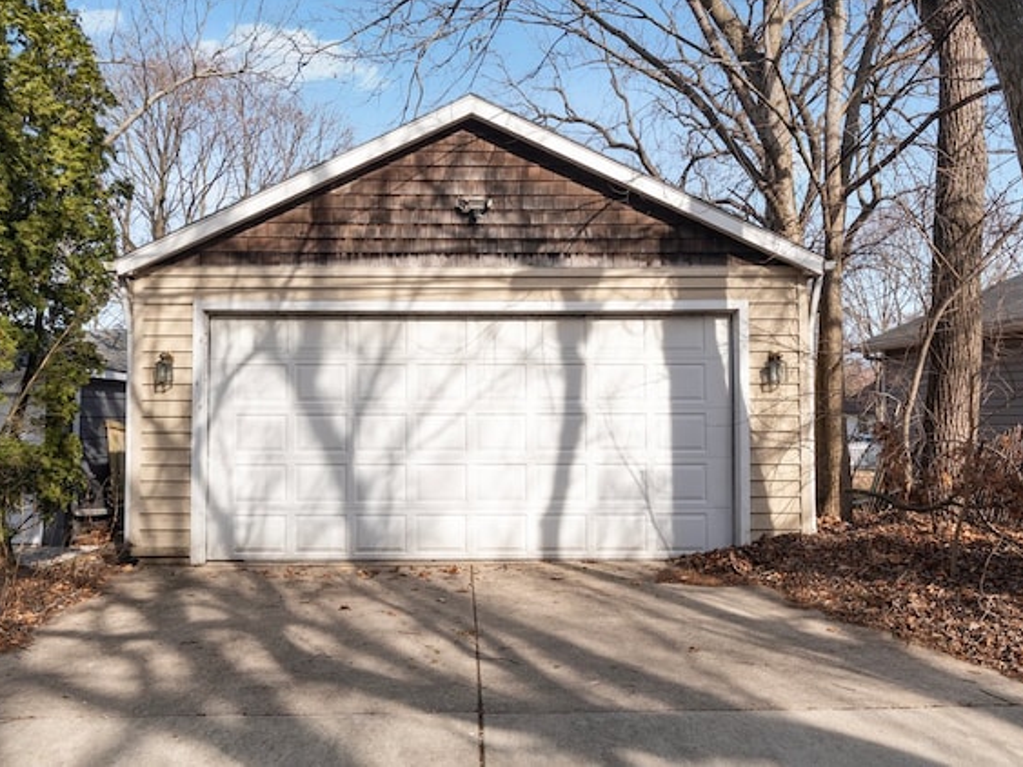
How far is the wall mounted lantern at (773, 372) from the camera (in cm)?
775.0
